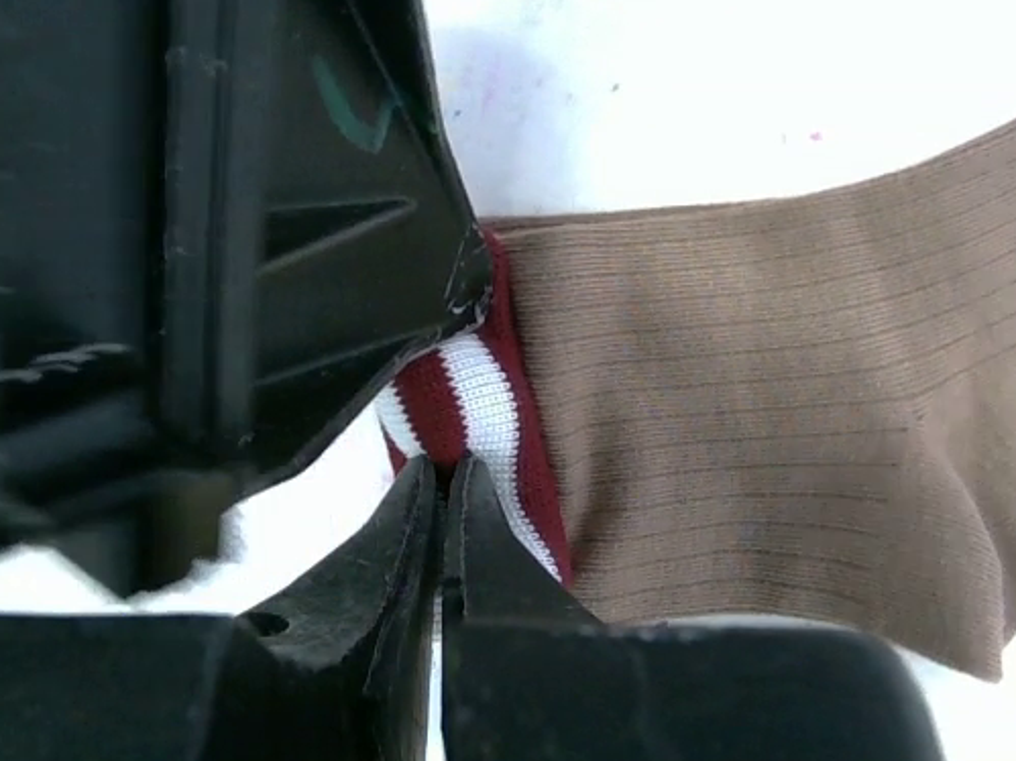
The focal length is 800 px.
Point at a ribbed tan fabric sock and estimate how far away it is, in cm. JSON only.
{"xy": [829, 405], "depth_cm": 15.8}
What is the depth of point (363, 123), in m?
0.097
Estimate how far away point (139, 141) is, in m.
0.057
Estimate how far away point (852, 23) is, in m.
0.154
